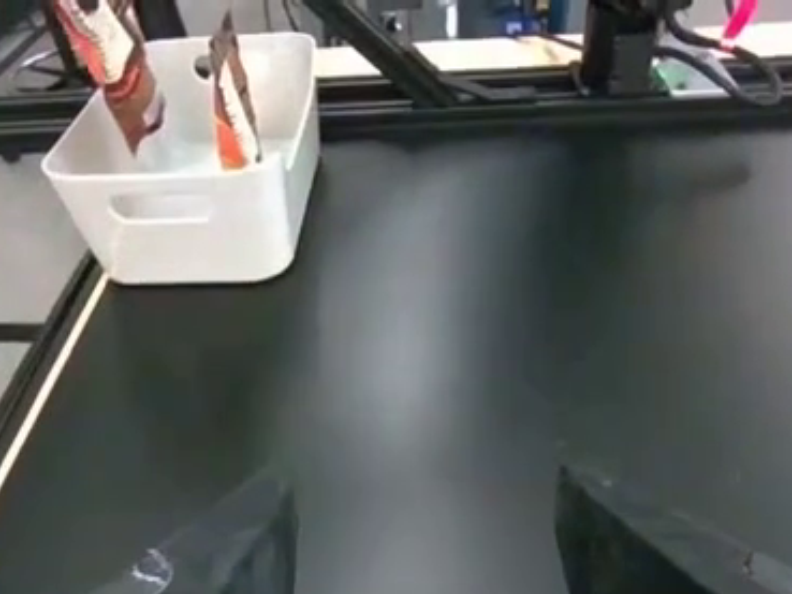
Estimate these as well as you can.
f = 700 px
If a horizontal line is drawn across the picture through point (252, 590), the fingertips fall above it.
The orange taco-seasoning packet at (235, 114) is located 36.5 centimeters from the end effector's fingertips.
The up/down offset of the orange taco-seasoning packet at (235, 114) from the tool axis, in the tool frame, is 5.9 centimeters up.
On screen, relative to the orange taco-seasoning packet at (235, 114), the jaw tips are lower.
